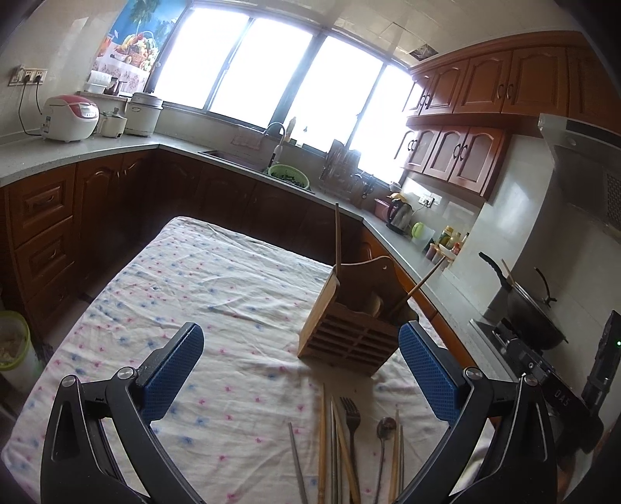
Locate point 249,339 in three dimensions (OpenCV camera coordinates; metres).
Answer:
(-0.074, 0.129, 0.342)

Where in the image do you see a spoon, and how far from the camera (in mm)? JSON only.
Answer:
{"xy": [382, 430], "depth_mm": 254}

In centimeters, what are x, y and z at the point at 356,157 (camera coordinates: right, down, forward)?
(46.9, -78.8, 179.9)

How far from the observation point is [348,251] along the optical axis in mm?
1557

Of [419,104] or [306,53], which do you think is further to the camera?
[306,53]

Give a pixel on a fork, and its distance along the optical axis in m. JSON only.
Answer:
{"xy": [351, 423], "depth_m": 0.265}

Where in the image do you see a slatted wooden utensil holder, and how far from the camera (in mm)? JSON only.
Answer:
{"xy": [351, 322], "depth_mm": 320}

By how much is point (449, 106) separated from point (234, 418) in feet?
5.72

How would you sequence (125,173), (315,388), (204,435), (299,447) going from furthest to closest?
(125,173) > (315,388) > (299,447) > (204,435)

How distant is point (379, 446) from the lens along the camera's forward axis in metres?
0.24

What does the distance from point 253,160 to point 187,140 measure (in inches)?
24.57

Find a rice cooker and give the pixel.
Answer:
[70, 116]

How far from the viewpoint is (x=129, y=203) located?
1147mm

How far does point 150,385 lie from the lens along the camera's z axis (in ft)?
0.20

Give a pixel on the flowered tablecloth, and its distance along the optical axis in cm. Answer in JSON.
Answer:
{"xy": [202, 302], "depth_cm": 36.6}

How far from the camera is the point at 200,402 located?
0.22m

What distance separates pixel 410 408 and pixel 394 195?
1850mm

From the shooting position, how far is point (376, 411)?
0.970ft

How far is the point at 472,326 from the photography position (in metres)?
0.62

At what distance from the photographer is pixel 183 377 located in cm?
8.3

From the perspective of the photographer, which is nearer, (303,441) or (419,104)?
(303,441)

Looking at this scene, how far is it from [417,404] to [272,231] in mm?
1322
